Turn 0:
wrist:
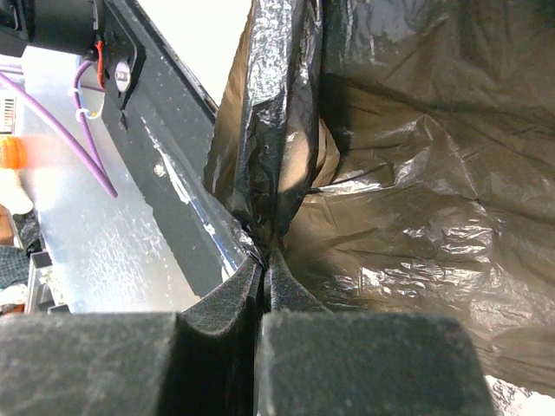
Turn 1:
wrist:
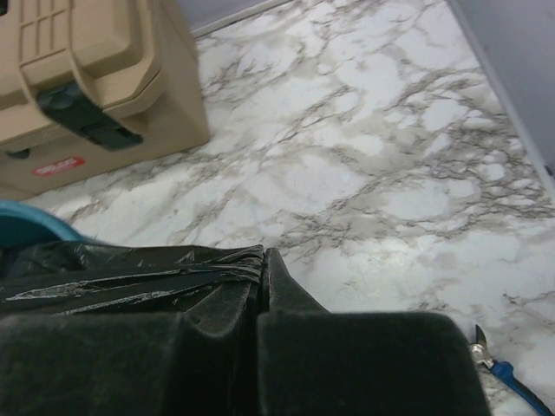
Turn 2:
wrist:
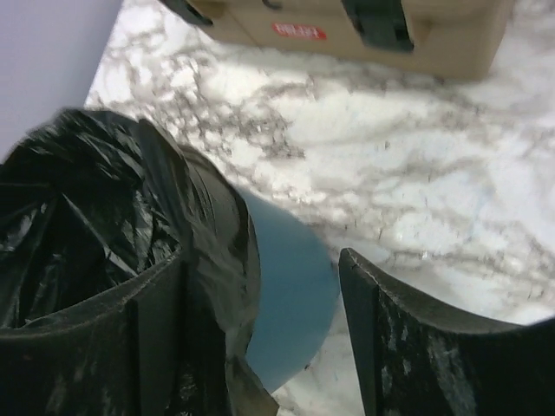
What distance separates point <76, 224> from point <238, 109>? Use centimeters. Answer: approx. 31.4 centimetres
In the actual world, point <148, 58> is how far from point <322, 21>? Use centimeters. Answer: approx. 41.9 centimetres
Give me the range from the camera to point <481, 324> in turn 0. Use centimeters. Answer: approx. 14.4 centimetres
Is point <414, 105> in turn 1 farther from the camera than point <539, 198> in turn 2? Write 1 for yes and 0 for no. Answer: 1
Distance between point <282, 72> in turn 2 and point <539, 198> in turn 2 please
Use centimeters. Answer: approx. 35.2 centimetres
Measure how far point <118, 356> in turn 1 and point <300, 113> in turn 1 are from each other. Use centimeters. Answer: approx. 48.4 centimetres
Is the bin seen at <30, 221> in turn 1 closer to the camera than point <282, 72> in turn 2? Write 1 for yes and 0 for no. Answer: 1
